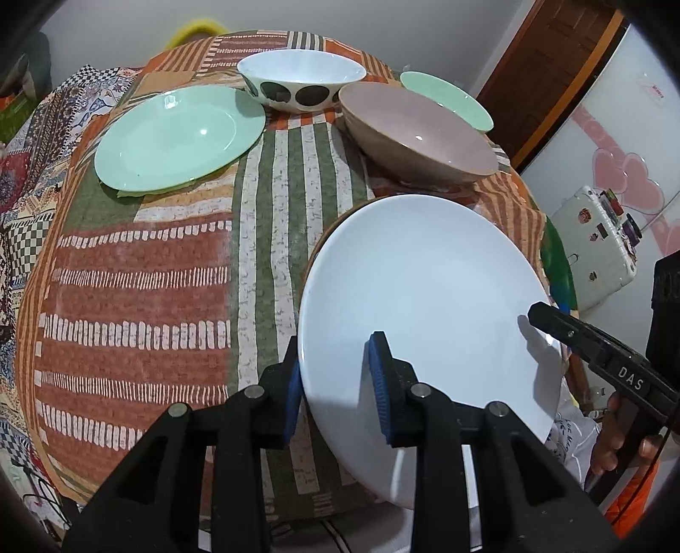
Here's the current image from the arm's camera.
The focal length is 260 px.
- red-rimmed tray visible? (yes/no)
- No
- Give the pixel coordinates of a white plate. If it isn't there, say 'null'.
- x=425, y=289
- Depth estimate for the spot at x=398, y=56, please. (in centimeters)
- 126.5 cm.
